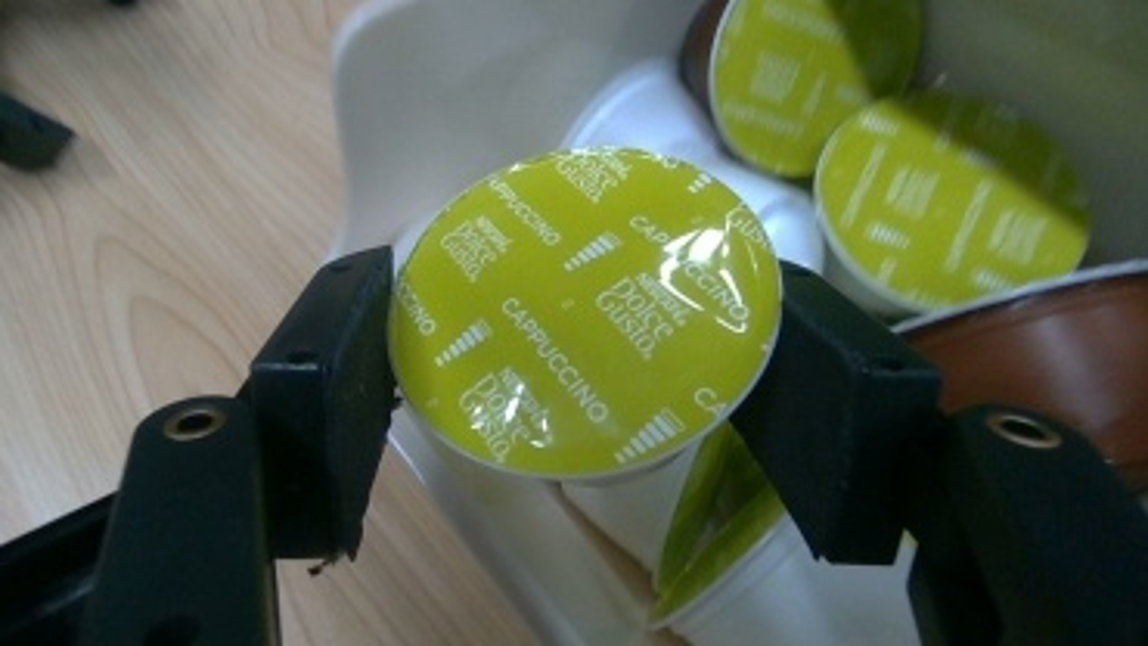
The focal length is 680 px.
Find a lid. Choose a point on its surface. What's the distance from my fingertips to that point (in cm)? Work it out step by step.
Where the fingertips would meet: pixel (545, 312), depth ≈ 11.2 cm
Lid: pixel (587, 312), depth ≈ 8.2 cm
Ahead = object depth - fingertip depth = 8.2 - 11.2 = -3.0 cm
Right of the fingertips ≈ 0.3 cm
Down from the fingertips ≈ -0.2 cm
Straight-line distance = √(ahead² + right² + down²) = √((-3.0)² + 0.3² + (-0.2)²) = 3.0 cm
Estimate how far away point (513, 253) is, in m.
0.089
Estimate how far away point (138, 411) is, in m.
0.187
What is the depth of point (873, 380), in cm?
6.7
